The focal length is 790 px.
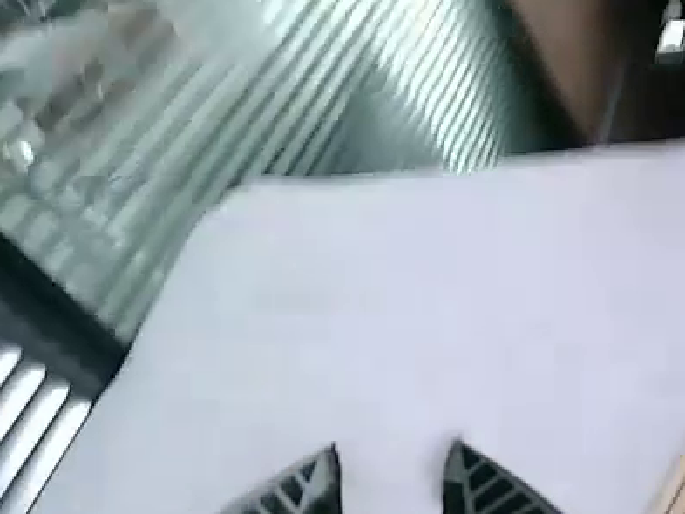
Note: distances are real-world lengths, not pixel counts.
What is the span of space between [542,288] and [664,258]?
6.4 centimetres

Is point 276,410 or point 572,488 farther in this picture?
point 276,410

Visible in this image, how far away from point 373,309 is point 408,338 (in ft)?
0.13

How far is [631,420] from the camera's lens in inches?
13.58

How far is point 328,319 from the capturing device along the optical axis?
1.609ft

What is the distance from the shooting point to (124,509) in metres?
0.48

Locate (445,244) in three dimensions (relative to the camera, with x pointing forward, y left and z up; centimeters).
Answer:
(47.9, -6.3, 0.8)

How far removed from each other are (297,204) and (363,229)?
0.251ft

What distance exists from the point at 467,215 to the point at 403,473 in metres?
0.17

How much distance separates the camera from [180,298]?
23.17 inches

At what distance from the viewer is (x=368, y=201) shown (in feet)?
1.79

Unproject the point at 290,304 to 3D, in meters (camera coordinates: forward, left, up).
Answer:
(0.520, 0.034, -0.031)

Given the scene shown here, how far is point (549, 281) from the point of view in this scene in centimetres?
42.0

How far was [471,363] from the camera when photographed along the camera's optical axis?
1.350 ft

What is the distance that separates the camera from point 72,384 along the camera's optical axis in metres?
0.62

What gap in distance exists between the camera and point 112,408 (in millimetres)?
547

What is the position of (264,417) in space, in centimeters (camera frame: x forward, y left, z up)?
(46.6, 4.7, -9.5)

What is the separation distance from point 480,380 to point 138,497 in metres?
0.23
